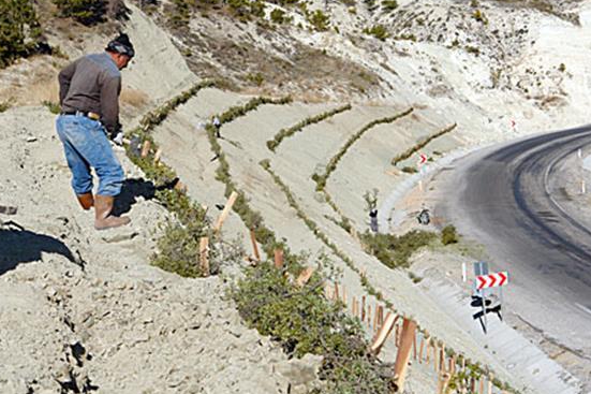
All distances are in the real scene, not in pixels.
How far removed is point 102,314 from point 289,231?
44.1 ft

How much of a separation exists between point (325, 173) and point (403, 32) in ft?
154

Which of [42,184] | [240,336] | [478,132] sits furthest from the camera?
[478,132]

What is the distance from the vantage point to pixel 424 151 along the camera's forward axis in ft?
156

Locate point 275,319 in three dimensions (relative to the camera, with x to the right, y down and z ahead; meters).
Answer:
(-0.22, 1.29, 6.72)

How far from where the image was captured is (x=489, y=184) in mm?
38562

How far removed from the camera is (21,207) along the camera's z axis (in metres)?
8.77

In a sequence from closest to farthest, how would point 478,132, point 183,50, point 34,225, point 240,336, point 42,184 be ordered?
1. point 240,336
2. point 34,225
3. point 42,184
4. point 183,50
5. point 478,132

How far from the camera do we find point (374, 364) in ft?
22.5

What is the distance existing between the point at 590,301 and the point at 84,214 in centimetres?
1632

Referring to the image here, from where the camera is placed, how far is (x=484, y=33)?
2872 inches

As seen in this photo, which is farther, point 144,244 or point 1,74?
point 1,74

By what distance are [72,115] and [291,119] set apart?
32656 millimetres

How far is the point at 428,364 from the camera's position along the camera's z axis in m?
12.1

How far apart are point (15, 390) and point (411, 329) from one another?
380cm

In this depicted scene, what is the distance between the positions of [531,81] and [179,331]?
67.6 metres

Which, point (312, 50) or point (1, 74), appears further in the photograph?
point (312, 50)

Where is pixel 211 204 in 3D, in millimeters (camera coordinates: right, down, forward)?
(-2172, 195, 16535)

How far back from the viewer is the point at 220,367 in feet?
19.3

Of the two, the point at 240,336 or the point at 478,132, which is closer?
the point at 240,336

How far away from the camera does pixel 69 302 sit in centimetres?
622

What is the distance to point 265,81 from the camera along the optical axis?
46.4 metres

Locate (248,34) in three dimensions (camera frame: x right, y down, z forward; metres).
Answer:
(-3.96, -13.59, 53.57)
